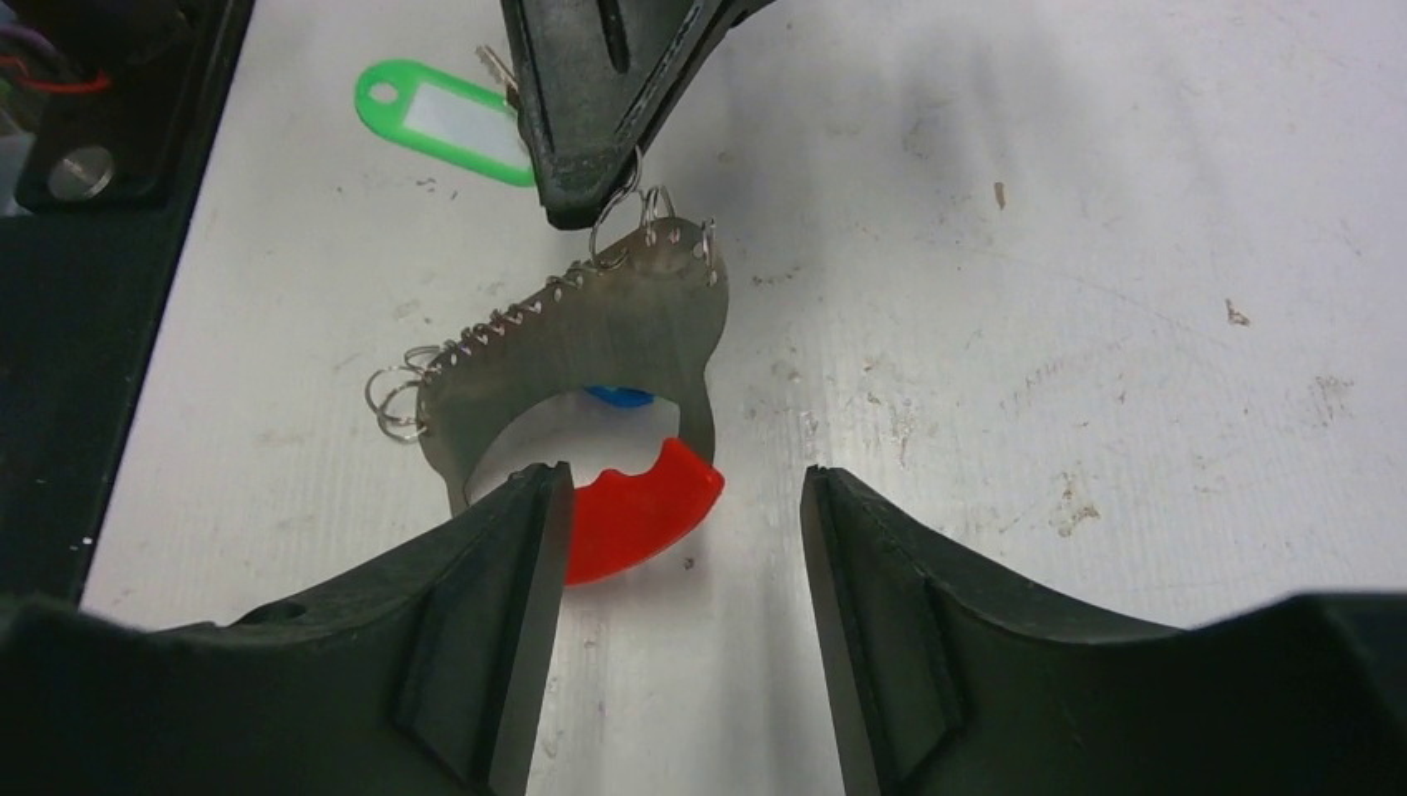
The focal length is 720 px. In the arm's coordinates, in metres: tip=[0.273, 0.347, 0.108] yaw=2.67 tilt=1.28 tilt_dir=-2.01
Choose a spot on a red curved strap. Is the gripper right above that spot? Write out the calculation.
Red curved strap: at (642, 509)
Spot straight below the gripper: (698, 524)
Offset right in the image: about -0.015 m
Offset up in the image: about 0.005 m
Image right, in the arm's axes = (cos(yaw), sin(yaw)) = (cos(2.67), sin(2.67)) = (-0.891, 0.454)
Image up, in the arm's axes = (-sin(yaw), cos(yaw)) = (-0.454, -0.891)
Move = offset right * image right + offset up * image up = -0.015 * (-0.891, 0.454) + 0.005 * (-0.454, -0.891) = (0.011, -0.011) m
Target = tip + move = (0.273, 0.347) + (0.011, -0.011) = (0.284, 0.336) m
Distance to move = sqrt(0.011^2 + (-0.011)^2) = 0.016 m
Lined up (within 0.02 m)? 0.016 < 0.02, so yes
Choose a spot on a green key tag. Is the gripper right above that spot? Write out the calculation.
Green key tag: at (437, 115)
Spot straight below the gripper: (698, 524)
Offset right in the image: about -0.056 m
Offset up in the image: about 0.084 m
Image right, in the arm's axes = (cos(yaw), sin(yaw)) = (cos(2.67), sin(2.67)) = (-0.891, 0.454)
Image up, in the arm's axes = (-sin(yaw), cos(yaw)) = (-0.454, -0.891)
Move = offset right * image right + offset up * image up = -0.056 * (-0.891, 0.454) + 0.084 * (-0.454, -0.891) = (0.012, -0.100) m
Target = tip + move = (0.273, 0.347) + (0.012, -0.100) = (0.285, 0.247) m
Distance to move = sqrt(0.012^2 + (-0.100)^2) = 0.101 m
Lined up (within 0.02 m)? 0.101 >= 0.02, so no
